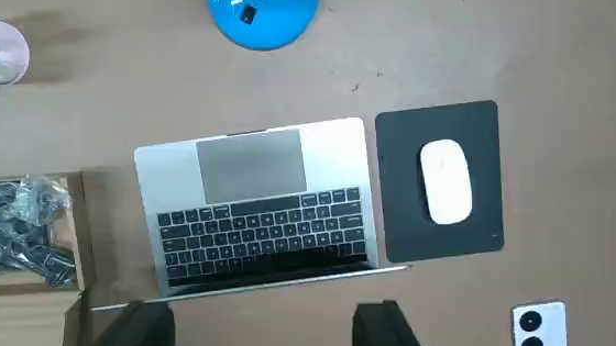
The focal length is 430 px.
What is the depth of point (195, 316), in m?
0.601
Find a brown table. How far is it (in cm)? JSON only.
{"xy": [552, 20], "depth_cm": 54.4}
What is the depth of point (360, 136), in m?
0.561
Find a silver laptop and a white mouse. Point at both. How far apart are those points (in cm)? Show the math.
Silver laptop: pixel (256, 208), depth ≈ 57.4 cm
White mouse: pixel (444, 181), depth ≈ 55.0 cm
Gap in the image plane ≈ 24.8 cm
Depth gap = 57.4 - 55.0 = 2.4 cm
Distance = √(gap in the image plane² + depth gap²) = √(24.8² + 2.4²) = 24.9 cm
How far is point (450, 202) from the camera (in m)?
0.556
